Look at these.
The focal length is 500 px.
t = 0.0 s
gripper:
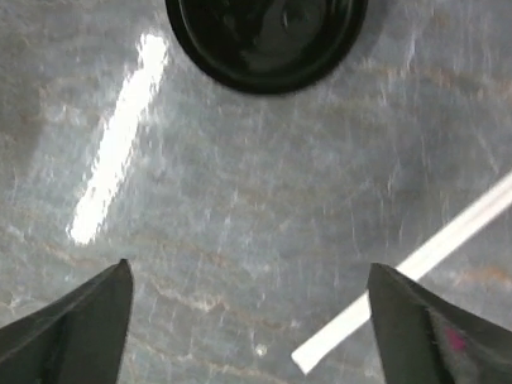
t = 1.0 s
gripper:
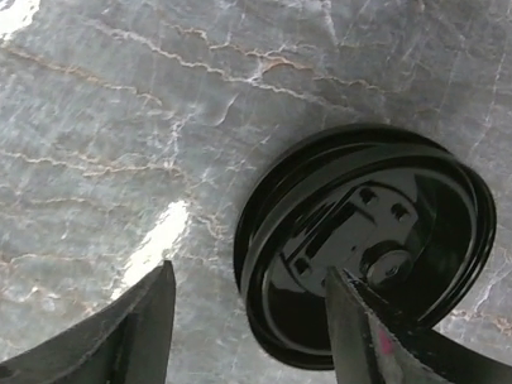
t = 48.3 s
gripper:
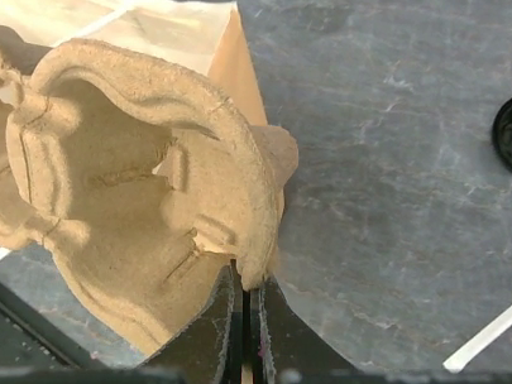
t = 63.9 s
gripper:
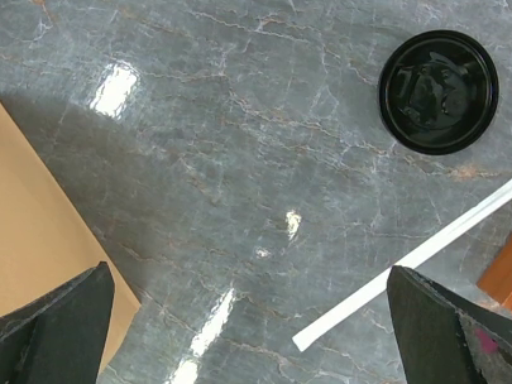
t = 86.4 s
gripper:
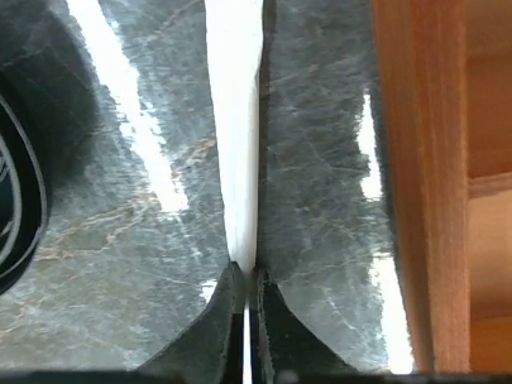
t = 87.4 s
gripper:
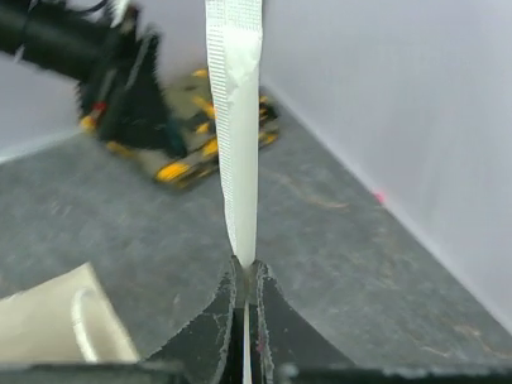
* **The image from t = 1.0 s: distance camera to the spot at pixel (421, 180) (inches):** 6.3
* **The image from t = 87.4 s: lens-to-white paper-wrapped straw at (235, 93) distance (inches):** 4.6
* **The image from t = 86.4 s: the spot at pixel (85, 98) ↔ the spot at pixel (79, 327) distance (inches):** 3.5
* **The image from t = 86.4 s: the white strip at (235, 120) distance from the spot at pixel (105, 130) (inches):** 1.3
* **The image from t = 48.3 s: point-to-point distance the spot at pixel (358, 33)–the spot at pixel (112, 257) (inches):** 17.3
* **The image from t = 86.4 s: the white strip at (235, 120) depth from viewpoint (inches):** 4.7
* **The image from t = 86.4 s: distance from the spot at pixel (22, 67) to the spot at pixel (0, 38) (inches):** 0.3
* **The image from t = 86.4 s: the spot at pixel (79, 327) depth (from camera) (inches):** 6.7
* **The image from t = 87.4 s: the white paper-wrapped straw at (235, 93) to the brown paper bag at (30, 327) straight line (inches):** 13.3
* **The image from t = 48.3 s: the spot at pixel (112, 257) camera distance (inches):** 7.3
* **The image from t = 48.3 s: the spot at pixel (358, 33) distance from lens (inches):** 21.3
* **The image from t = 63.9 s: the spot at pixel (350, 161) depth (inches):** 15.5
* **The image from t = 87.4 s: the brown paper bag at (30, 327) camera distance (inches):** 14.8
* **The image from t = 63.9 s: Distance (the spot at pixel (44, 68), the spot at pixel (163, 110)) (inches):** 3.9
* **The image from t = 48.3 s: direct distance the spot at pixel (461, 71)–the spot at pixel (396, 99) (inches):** 2.8
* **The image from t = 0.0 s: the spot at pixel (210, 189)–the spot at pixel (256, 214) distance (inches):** 1.1
